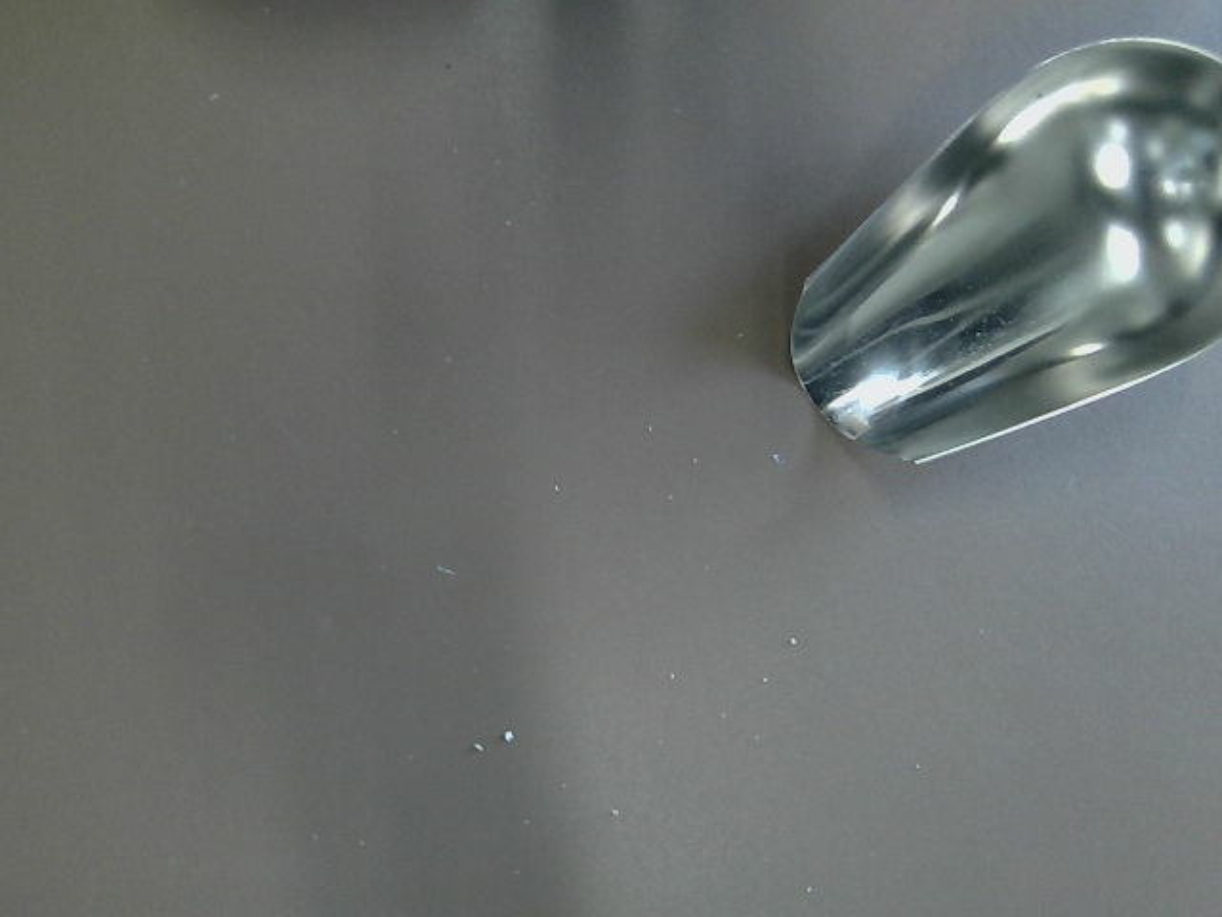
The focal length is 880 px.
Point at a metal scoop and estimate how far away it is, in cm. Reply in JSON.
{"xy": [1037, 272], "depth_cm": 27.7}
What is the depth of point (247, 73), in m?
0.294
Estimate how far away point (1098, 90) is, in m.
0.262
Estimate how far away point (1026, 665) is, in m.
0.307
